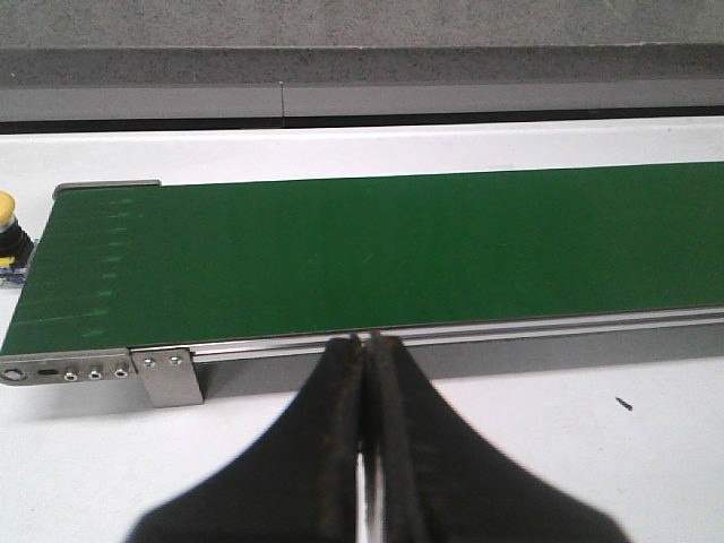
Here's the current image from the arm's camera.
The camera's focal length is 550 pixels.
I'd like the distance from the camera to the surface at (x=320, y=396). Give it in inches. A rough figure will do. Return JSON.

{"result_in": 4}

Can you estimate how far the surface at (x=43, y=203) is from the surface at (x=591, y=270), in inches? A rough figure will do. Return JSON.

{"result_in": 18}

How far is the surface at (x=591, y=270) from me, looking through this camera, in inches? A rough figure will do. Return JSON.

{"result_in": 16}

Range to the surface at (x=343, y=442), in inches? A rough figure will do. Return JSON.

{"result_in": 3}

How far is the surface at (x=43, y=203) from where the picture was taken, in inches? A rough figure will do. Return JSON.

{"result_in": 20}

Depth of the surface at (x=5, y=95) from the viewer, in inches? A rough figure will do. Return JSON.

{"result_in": 22}

